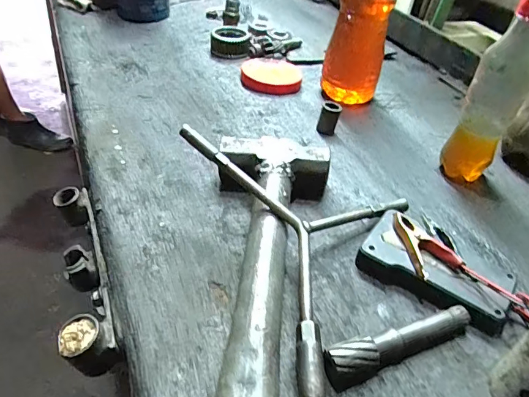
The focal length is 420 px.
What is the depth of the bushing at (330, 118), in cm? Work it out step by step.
Opposite edges: (334, 102), (323, 135)
Physical size ≈ 4.3 cm
Apparent size = √((334 − 323)² + (135 − 102)²) = 35 px
Distance = focal length × physical size / apparent size = 420 × 4.3 / 35 = 51.6 cm
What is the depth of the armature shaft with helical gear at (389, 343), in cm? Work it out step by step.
Opposite edges: (333, 364), (470, 319)
Physical size ≈ 10.2 cm
Apparent size = √((470 − 333)² + (364 − 319)²) = 144 px
Distance = focal length × physical size / apparent size = 420 × 10.2 / 144 = 29.8 cm
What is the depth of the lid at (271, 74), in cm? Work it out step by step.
Opposite edges: (240, 72), (302, 80)
Physical size ≈ 9.2 cm
Apparent size = √((302 − 240)² + (80 − 72)²) = 63 px
Distance = focal length × physical size / apparent size = 420 × 9.2 / 63 = 61.3 cm
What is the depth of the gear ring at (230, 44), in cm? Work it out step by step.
Opposite edges: (210, 42), (250, 42)
Physical size ≈ 6.4 cm
Apparent size = 250 − 210 = 40 px
Distance = focal length × physical size / apparent size = 420 × 6.4 / 40 = 67.2 cm
